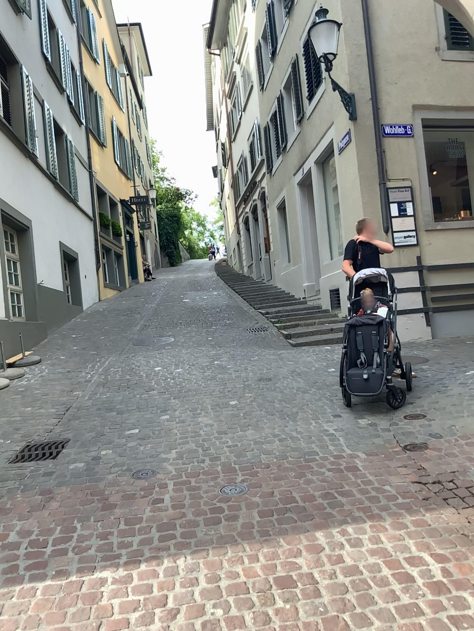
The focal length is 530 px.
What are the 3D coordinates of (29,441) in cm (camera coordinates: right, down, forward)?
(-179, 115, 456)

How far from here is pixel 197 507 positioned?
10.1 ft

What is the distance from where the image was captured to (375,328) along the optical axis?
4.92m

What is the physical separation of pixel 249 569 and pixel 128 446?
199 centimetres

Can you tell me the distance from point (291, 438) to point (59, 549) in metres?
1.96

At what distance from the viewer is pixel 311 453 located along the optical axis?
12.6 feet

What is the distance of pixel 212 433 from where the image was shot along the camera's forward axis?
432 centimetres

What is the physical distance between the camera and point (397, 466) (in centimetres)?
355

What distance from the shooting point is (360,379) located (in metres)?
4.72

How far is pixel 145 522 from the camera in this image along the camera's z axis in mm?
2945

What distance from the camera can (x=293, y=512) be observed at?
2.96m

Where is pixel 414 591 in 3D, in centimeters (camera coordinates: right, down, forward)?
(75, 119, 221)

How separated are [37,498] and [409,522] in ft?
7.34

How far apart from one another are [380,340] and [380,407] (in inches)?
25.1

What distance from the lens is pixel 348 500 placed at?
3.08m

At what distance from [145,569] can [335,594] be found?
2.93 ft

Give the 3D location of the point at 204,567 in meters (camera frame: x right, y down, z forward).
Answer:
(-0.15, 1.23, 2.49)
